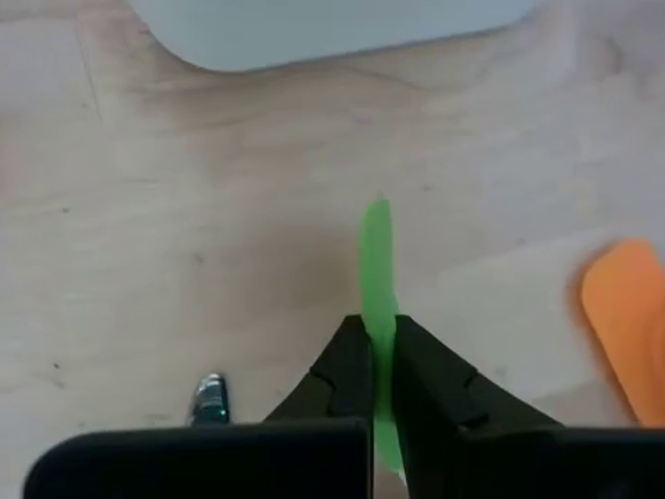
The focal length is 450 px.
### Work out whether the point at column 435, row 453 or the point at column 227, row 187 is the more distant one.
The point at column 227, row 187.

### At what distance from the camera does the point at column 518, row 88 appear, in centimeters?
14.1 cm.

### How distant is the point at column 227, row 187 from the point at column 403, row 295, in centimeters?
5.9 cm.

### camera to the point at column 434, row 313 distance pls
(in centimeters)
13.3 cm.

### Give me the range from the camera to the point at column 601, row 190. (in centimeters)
14.4 cm.

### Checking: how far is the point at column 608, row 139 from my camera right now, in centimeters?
14.5 cm.

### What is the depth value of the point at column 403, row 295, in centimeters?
13.2 cm.

